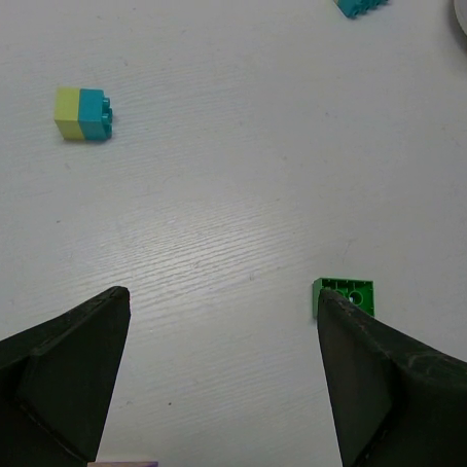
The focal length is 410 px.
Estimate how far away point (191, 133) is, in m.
0.38
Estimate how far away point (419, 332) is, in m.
0.36
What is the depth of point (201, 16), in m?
0.42
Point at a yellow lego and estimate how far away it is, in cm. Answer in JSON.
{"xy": [66, 110], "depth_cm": 33.7}
